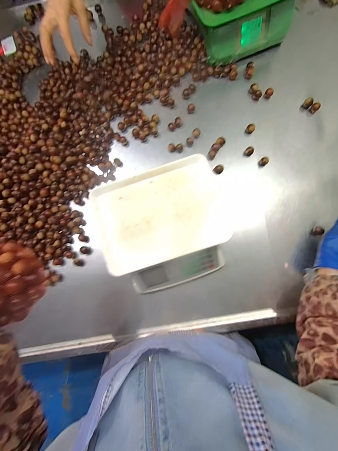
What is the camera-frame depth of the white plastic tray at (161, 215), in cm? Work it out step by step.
Opposite edges: (99, 236), (224, 196)
True size across the view ≈ 30.9 cm
Size in the image = sqrt((224 - 99)^2 + (236 - 196)^2) = 131 px
Focal length ≈ 190 px
Depth = focal length * true size / size in the image = 190 * 30.9 / 131 = 44.8 cm
